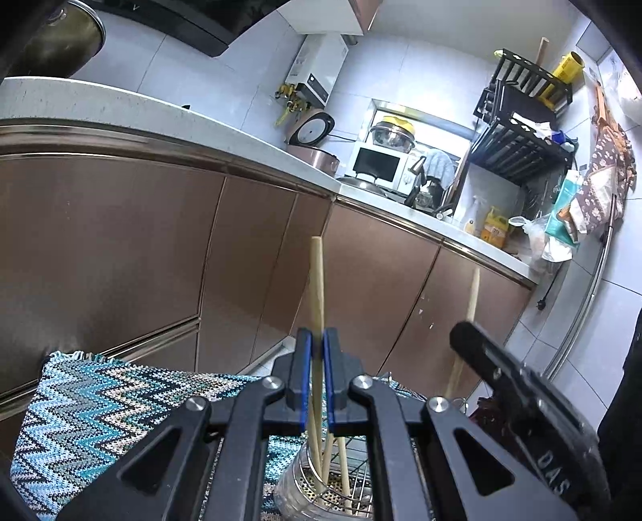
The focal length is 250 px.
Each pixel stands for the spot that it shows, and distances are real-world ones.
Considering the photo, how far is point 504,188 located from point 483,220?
274mm

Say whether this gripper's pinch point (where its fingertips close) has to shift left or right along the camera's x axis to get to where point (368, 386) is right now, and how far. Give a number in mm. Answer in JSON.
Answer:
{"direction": "right", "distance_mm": 17}

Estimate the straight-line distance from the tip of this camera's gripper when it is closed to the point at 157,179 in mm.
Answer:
313

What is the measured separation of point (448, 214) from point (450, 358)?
78.2 centimetres

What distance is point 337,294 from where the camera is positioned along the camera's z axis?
3.323 ft

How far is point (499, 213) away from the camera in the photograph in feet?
3.638

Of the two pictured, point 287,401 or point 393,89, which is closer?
point 287,401

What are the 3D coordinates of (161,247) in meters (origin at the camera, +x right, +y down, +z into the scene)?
(-0.249, -0.036, 0.334)

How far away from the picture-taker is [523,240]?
2.794 feet

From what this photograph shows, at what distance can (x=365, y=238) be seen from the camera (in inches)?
36.70

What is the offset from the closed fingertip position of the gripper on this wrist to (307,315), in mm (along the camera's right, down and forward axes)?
(-45, 166, 952)

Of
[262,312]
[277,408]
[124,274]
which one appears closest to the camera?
[277,408]

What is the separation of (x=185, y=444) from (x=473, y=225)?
4.832 feet

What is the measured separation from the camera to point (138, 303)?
32.4 centimetres

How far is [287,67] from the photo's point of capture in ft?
3.378

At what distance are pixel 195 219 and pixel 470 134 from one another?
1627 millimetres

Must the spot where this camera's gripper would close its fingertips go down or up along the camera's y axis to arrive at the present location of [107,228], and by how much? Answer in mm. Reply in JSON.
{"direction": "up", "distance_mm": 89}

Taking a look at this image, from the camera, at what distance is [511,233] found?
1.029 metres

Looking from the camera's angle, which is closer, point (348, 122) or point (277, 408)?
point (277, 408)

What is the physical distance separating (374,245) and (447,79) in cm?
134.7

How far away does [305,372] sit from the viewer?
0.088 metres

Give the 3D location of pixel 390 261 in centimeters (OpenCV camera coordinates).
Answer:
(27.5, -3.4, 91.0)

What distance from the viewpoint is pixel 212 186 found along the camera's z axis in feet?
1.263

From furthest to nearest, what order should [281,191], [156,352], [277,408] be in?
[281,191] → [156,352] → [277,408]

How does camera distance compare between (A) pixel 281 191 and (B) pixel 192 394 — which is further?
(A) pixel 281 191

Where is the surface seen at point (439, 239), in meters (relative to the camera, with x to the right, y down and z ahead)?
(0.451, -0.111, 0.826)

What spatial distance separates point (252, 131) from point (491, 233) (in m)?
1.399
